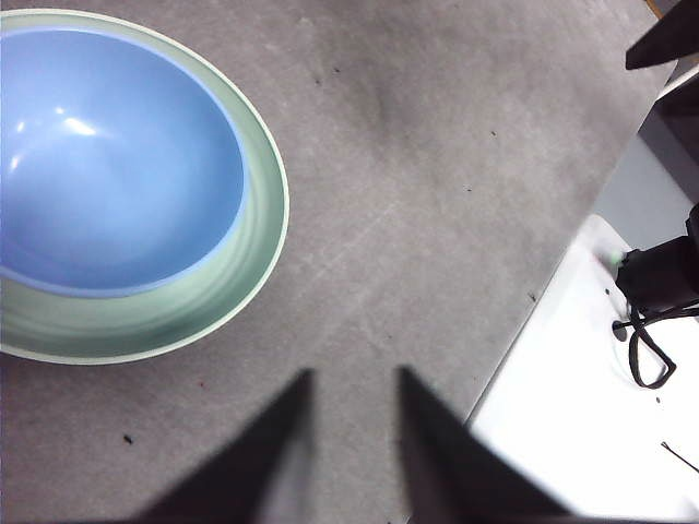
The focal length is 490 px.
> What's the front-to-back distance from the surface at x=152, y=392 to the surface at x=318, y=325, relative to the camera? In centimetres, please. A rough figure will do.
Seen from the camera, the surface at x=318, y=325 lies further off than the surface at x=152, y=392 by about 6 cm.
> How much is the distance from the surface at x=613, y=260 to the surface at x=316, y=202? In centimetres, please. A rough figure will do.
The distance from the surface at x=613, y=260 to the surface at x=316, y=202 is 33 cm.
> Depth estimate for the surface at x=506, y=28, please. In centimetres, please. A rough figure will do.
From the lens, the surface at x=506, y=28 is about 55 cm away.
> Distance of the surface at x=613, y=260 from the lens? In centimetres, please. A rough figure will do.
The distance between the lens and the surface at x=613, y=260 is 50 cm.
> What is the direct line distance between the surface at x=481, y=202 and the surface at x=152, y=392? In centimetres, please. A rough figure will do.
From the surface at x=481, y=202 to the surface at x=152, y=392 it is 30 cm.
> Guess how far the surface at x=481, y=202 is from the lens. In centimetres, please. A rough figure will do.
The scene depth at the surface at x=481, y=202 is 43 cm.
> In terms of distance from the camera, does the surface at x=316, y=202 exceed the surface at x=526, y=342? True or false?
False.
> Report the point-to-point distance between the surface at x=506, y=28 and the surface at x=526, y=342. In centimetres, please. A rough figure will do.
The vector from the surface at x=506, y=28 to the surface at x=526, y=342 has a length of 36 cm.
